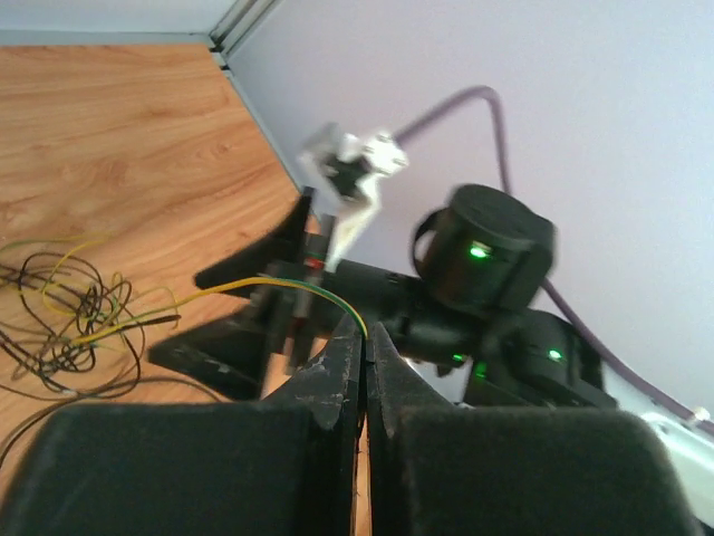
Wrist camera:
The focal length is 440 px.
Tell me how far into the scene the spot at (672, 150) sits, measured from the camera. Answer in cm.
Roughly 49.3 centimetres.
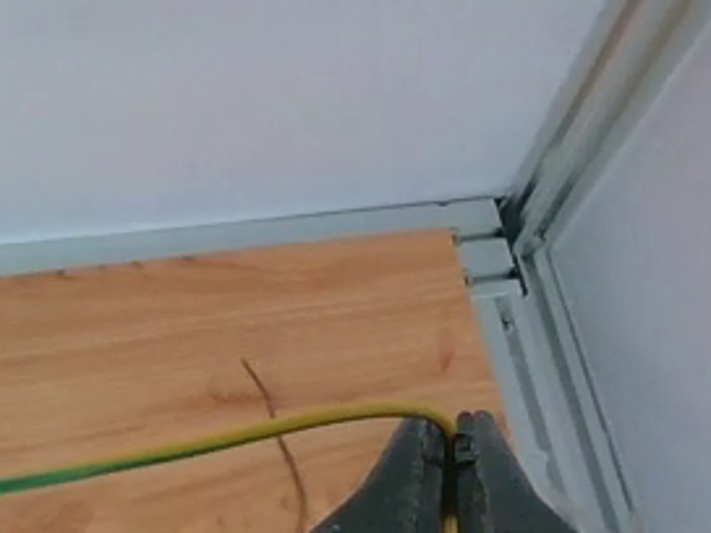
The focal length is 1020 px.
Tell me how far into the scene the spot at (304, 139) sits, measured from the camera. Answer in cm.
Roughly 56.4 centimetres.
